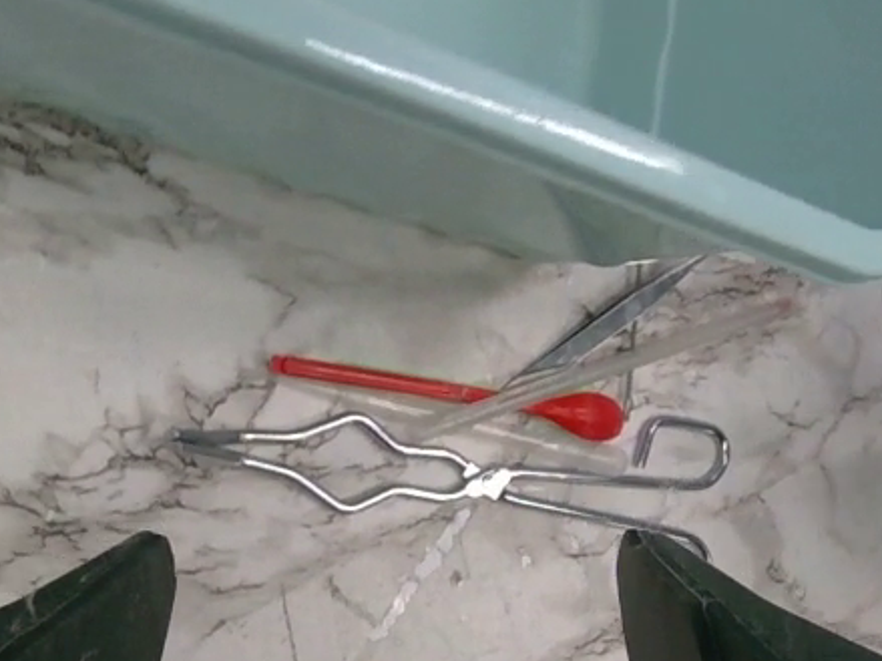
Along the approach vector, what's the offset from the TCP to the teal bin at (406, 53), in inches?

around 2.6 inches

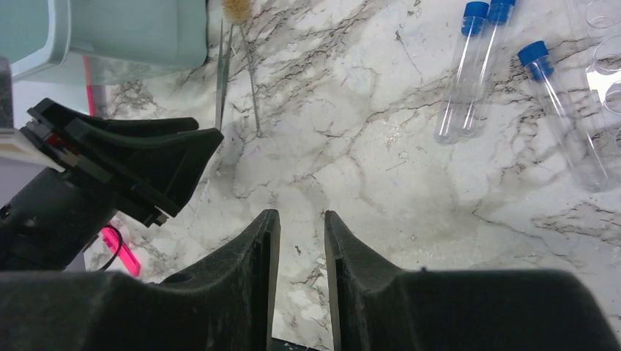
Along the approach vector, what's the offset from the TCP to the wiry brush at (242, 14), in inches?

around 9.6 inches

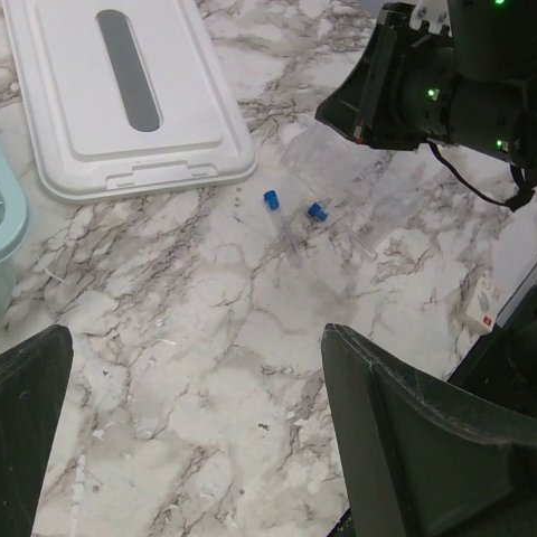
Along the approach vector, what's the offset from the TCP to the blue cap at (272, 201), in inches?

around 11.3 inches

